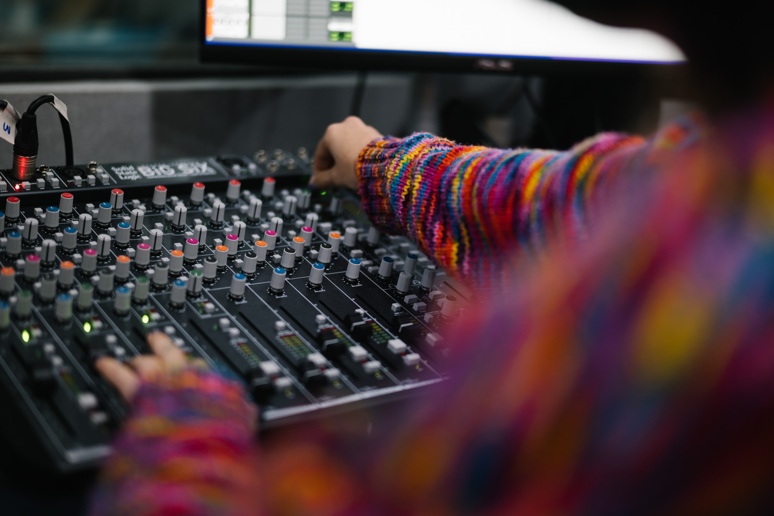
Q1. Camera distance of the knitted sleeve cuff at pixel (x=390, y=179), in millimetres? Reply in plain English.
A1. Depth: 976 mm.

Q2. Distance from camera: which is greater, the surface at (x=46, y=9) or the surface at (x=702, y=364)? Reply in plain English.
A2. The surface at (x=46, y=9).

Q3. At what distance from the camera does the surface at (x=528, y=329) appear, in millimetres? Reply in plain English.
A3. 650 mm, roughly.

